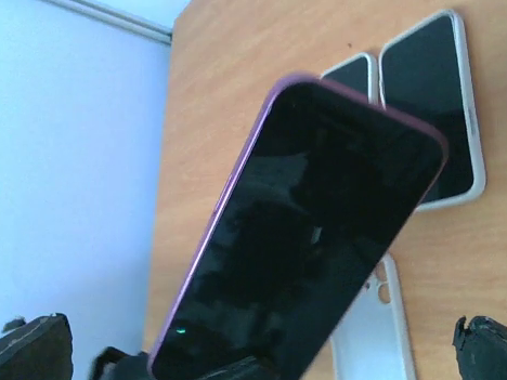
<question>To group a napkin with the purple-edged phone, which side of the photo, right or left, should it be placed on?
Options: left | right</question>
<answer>right</answer>
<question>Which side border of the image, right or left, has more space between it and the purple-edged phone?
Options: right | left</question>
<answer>left</answer>
